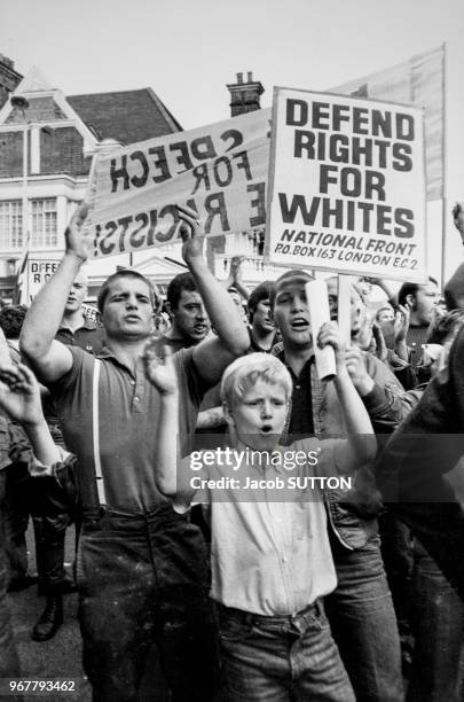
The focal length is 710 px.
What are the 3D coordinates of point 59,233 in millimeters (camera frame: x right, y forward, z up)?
(-1926, 7902, 1308)

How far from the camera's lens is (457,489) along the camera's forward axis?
1.58m

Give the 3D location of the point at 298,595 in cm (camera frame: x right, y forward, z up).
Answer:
(18, 194, -67)

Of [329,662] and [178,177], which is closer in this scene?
[329,662]

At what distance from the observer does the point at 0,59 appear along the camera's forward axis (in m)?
2.98

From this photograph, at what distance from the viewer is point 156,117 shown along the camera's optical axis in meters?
3.60

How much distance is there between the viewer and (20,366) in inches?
78.4

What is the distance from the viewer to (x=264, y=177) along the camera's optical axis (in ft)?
11.7

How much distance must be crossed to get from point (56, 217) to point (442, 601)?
14.3 feet

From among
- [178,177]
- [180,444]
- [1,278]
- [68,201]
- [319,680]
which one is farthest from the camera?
[1,278]

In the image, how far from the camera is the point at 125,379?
2.43 m

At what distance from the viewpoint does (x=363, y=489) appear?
2.22m

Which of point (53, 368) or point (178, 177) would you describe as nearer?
point (53, 368)

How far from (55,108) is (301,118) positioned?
1.35 meters

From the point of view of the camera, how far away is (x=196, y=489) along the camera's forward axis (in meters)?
2.07

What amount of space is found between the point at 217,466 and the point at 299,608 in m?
0.46

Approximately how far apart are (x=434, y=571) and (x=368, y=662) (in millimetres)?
367

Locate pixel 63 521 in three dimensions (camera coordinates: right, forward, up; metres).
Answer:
(-0.88, 3.70, -0.89)

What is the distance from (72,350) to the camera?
2406 mm

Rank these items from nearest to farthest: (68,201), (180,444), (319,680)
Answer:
(319,680), (180,444), (68,201)

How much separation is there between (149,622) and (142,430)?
0.60 m

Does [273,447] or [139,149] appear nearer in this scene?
[273,447]

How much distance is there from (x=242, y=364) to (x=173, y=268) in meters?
3.60
